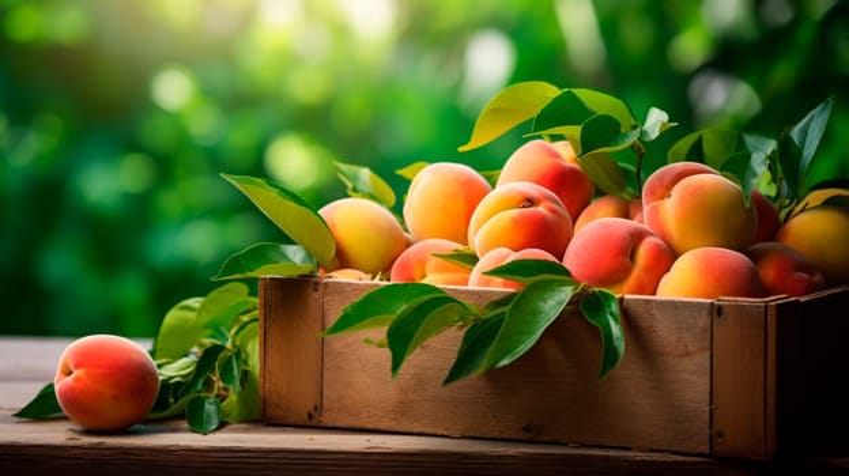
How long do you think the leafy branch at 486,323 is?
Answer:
~0.175 m.
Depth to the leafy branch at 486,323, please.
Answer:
~1.059 m.
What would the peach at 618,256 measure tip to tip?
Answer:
~0.066 m.
